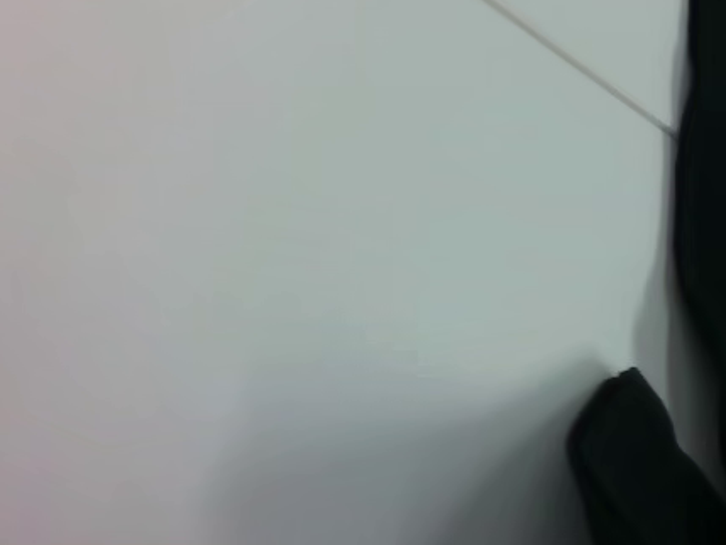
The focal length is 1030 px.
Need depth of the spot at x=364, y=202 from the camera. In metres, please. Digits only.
0.278

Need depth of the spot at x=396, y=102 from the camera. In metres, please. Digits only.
0.299

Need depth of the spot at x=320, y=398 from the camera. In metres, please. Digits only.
0.245

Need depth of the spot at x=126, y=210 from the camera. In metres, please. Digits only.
0.236

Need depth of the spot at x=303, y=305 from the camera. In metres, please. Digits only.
0.254

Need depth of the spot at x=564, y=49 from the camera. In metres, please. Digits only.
0.354

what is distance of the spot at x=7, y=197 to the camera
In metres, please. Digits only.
0.223

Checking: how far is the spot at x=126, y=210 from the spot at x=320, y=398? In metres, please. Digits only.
0.062

